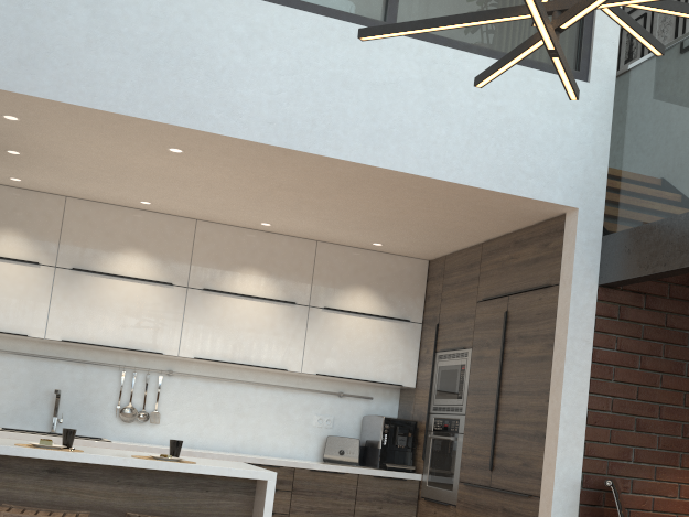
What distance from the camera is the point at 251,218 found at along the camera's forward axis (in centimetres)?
650

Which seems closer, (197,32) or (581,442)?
(197,32)

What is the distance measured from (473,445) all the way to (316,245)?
1.88 metres

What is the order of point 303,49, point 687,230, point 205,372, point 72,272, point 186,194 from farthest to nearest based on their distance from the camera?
point 205,372
point 72,272
point 186,194
point 303,49
point 687,230

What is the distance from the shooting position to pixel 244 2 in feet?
15.8

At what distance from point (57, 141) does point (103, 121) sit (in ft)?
1.87

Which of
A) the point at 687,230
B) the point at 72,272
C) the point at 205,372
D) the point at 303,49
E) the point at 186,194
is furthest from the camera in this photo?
the point at 205,372

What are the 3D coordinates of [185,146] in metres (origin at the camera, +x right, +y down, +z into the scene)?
(-0.79, -0.56, 4.96)

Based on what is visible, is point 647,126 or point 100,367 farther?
point 100,367

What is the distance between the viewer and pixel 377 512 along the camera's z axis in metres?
6.55

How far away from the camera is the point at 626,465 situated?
16.8 ft

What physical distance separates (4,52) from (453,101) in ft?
7.13

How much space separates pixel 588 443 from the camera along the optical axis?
507 centimetres

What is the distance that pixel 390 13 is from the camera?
16.7 ft

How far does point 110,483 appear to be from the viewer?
14.9 ft

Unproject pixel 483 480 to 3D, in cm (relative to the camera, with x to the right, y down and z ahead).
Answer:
(83, 132, 575)

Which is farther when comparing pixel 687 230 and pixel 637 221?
pixel 637 221

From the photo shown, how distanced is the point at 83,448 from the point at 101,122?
1597 mm

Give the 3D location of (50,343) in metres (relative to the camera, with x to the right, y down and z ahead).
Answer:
(-1.99, 0.58, 6.63)

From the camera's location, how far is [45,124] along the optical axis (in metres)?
4.88

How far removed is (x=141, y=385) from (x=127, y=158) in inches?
79.8

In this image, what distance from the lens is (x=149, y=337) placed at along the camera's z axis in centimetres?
651

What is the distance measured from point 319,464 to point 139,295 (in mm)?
1641
